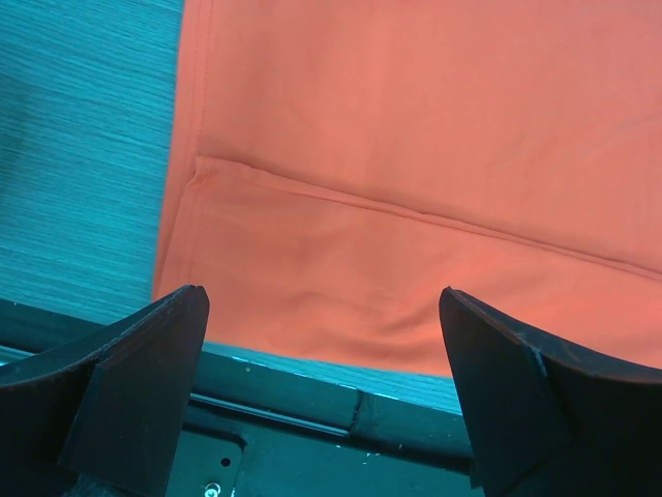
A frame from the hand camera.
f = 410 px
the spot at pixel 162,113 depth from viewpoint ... 9.8 inches
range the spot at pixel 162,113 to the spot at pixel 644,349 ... 14.5 inches
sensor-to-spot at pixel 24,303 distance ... 10.0 inches
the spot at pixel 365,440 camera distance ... 11.4 inches
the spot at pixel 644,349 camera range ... 11.4 inches
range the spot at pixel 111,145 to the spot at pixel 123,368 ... 8.0 inches
